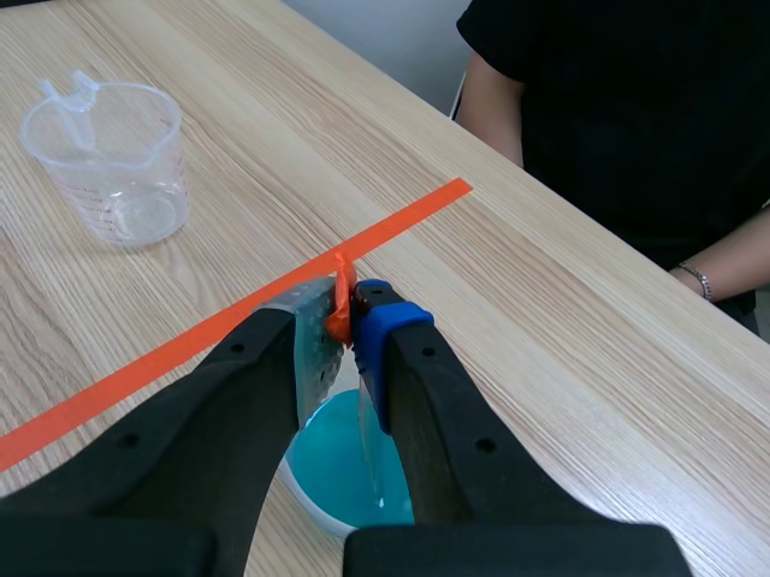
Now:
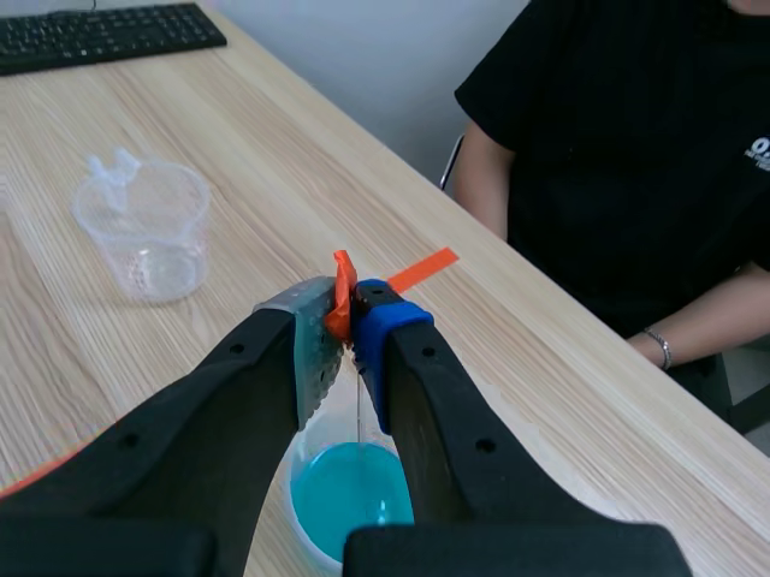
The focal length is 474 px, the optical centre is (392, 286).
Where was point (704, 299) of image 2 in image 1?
[745, 229]
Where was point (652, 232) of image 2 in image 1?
[688, 154]
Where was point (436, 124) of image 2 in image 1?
[439, 60]
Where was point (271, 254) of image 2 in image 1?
[261, 191]
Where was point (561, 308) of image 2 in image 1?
[590, 238]
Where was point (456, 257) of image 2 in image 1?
[469, 188]
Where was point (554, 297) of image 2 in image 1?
[581, 226]
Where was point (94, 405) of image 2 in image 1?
[65, 361]
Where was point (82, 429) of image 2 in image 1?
[51, 388]
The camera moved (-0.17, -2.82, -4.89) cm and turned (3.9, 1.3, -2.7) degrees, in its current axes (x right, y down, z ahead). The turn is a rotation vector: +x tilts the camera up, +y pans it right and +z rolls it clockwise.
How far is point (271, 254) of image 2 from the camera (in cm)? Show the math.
Match in image 1: (261, 191)
Lens distortion: small
Without the rotation = (261, 191) rotated by (-3.9, -1.3, 2.7) degrees = (255, 217)
Disparity in y = 217 - 254 = -37 px
Pixels from centre = 217 - 286 = -69 px
Depth = (focal length * move down - pixels from centre * move ahead) / disparity = (474 * (-2.82) - (-69) * (-4.89)) / (-37) = (-1336.68 - 337.41) / (-37) = -1674.09 / (-37) = 45.2 cm
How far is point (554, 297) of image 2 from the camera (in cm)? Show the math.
Match in image 1: (581, 226)
Lens distortion: small
Without the rotation = (581, 226) rotated by (-3.9, -1.3, 2.7) degrees = (569, 267)
Disparity in y = 267 - 297 = -30 px
Pixels from centre = 267 - 286 = -19 px
Depth = (focal length * move down - pixels from centre * move ahead) / disparity = (474 * (-2.82) - (-19) * (-4.89)) / (-30) = (-1336.68 - 92.91) / (-30) = -1429.59 / (-30) = 47.7 cm
